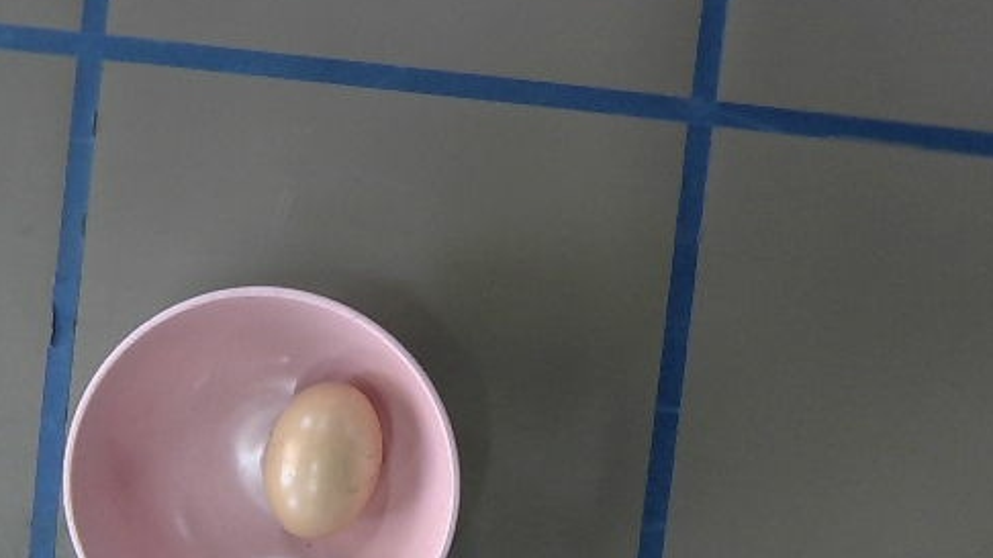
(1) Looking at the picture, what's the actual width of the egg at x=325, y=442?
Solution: around 4.2 cm
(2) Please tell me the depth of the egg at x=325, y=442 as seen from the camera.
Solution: around 33.7 cm
